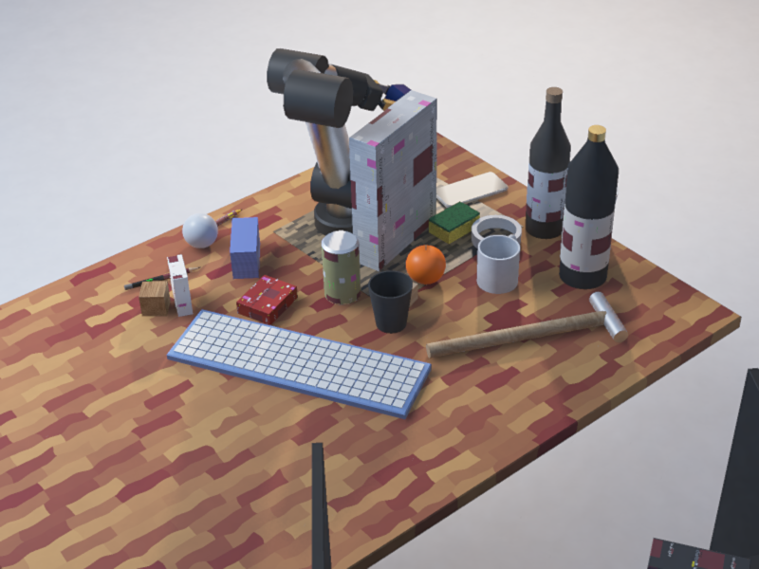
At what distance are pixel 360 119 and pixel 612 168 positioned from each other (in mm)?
2030

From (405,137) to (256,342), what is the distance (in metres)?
0.452

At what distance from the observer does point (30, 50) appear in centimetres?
452.3

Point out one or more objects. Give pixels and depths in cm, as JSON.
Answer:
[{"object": "pencil", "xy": [155, 279], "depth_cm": 232.7}, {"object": "box", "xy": [267, 300], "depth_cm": 224.0}]

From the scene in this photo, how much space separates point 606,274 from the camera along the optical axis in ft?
7.544

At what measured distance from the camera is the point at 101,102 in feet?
13.840

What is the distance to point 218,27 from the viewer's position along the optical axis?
463.1 centimetres

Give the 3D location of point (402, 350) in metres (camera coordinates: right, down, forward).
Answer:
(0.040, 0.113, 2.168)

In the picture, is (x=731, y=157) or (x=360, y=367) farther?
(x=731, y=157)

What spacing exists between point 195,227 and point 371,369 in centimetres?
49.1

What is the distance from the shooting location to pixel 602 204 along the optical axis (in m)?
2.176

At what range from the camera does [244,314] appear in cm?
224.7

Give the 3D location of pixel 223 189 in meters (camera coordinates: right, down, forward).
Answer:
(-0.470, -0.287, 3.795)

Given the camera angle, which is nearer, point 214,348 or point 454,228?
point 214,348

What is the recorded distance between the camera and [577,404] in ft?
6.739

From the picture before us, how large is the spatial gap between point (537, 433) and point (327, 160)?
2.125 feet

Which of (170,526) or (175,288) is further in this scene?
(175,288)

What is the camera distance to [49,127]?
4100 mm
